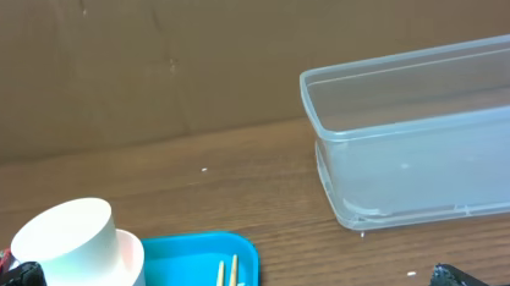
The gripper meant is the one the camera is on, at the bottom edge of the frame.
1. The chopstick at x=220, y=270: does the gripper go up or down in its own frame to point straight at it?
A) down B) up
A) down
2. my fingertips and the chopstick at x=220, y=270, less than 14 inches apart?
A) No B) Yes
B) Yes
